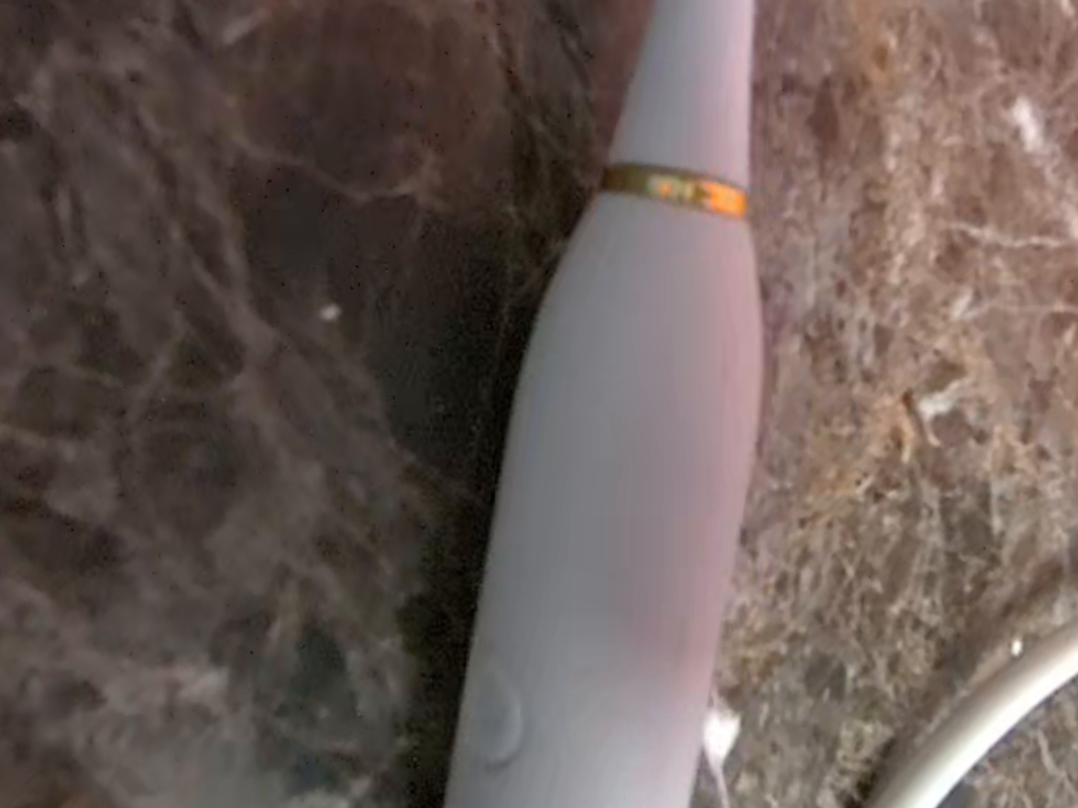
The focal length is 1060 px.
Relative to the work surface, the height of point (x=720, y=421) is 0.023 m.
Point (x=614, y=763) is 0.022 m above the work surface.
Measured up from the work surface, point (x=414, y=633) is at 0.000 m.
